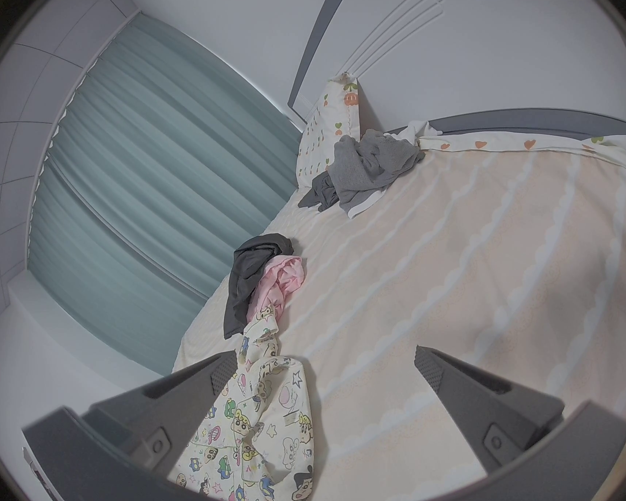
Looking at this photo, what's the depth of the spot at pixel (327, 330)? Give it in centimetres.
About 28.6 centimetres.
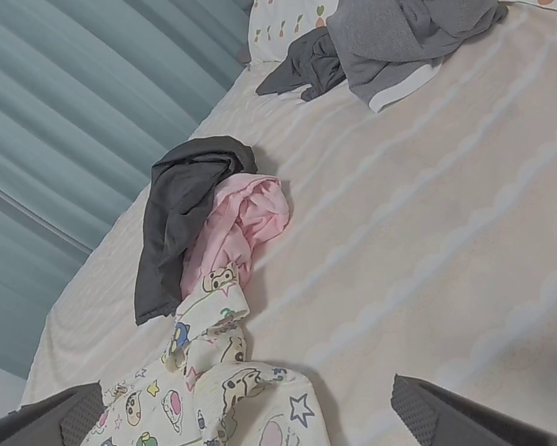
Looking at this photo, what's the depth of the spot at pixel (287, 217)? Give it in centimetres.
About 39.6 centimetres.
